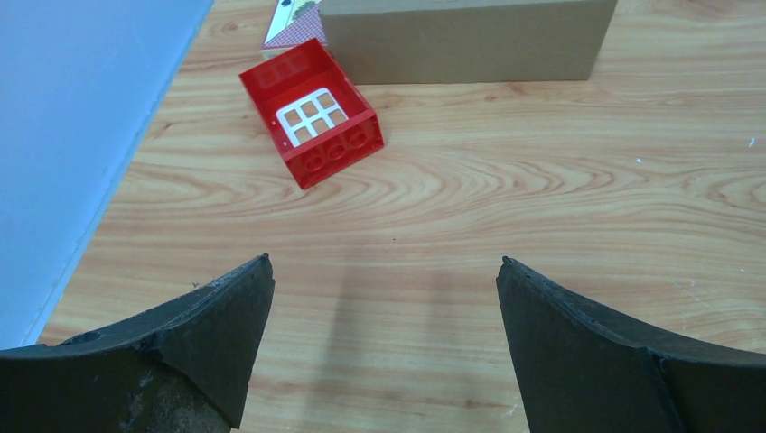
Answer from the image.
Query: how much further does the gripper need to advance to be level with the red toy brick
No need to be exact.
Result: 16 centimeters or so.
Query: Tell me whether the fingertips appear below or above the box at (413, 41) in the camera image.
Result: The fingertips appear below the box at (413, 41) in the camera image.
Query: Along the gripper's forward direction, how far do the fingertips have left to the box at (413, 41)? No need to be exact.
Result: 18 centimeters from the fingertips.
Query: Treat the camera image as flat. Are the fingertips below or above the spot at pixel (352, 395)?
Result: In the camera image, the fingertips are above the spot at pixel (352, 395).
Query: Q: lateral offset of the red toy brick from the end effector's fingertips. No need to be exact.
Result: Looks like 5 centimeters left.
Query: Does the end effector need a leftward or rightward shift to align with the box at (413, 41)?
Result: Right, that's it.
